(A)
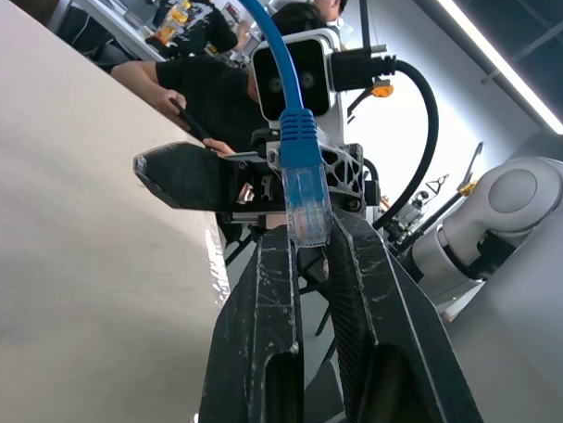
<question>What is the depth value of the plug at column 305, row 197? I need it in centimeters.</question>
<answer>9.6</answer>
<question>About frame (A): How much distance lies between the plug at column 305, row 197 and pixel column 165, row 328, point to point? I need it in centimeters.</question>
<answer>20.0</answer>
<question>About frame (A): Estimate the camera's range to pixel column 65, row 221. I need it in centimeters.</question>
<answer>26.2</answer>
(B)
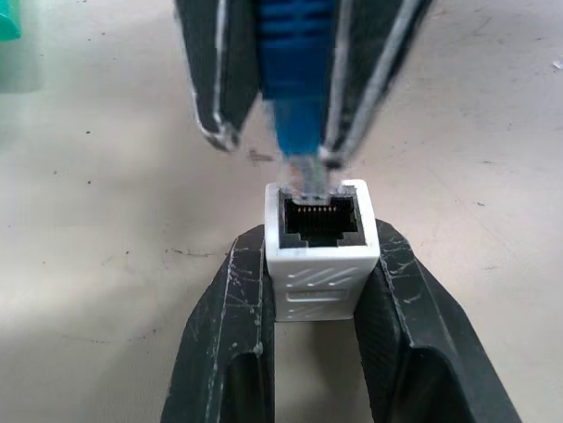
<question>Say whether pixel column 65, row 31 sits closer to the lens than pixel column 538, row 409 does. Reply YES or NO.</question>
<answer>NO</answer>
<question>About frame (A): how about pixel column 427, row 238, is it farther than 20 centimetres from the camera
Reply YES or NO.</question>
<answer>YES</answer>
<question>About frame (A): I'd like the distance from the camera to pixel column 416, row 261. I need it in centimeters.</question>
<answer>32.4</answer>
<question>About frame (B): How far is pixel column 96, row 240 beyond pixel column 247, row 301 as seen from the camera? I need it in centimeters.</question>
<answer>3.7</answer>
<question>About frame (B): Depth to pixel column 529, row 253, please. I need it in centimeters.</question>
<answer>9.6</answer>
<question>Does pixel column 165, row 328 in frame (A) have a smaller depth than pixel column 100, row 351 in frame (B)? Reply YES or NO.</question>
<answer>NO</answer>
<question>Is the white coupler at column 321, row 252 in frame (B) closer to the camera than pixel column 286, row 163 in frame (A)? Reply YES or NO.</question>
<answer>YES</answer>
